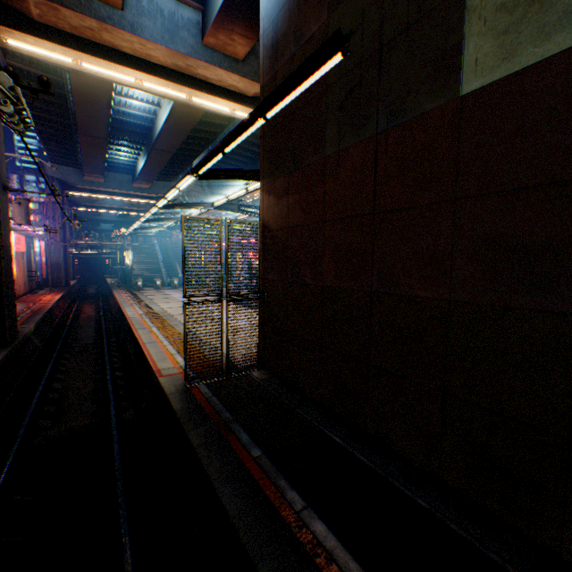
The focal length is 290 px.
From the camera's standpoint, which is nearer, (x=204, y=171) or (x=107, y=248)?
(x=204, y=171)

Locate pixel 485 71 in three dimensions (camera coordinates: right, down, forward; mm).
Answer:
(2735, -2931, 3916)

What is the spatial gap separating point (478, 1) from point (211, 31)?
1317 centimetres

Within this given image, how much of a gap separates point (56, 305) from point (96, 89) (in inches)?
679

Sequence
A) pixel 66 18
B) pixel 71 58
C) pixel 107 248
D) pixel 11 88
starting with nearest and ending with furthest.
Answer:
pixel 11 88
pixel 66 18
pixel 71 58
pixel 107 248

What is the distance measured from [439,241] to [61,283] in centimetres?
4552

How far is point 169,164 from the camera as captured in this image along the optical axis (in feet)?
116

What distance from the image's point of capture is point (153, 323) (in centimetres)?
1617

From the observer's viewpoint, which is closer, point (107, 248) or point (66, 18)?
point (66, 18)

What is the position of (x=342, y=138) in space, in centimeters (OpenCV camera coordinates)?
(123, -320, 619)

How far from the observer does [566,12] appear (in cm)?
324

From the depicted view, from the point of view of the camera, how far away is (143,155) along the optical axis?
30.7 m

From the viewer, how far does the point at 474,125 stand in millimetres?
4059

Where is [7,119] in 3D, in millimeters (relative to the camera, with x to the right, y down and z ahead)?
(-3745, -2242, 3848)

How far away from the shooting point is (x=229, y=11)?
11.8 metres

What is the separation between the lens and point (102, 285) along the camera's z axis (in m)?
52.6

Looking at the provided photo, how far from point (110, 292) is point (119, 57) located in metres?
31.9

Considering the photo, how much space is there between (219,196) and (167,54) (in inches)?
1313

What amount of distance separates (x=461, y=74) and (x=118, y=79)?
16306mm

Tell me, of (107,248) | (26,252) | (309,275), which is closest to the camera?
(309,275)

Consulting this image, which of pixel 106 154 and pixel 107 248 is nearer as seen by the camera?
pixel 106 154

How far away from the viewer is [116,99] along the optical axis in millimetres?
21109

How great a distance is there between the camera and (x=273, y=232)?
874cm
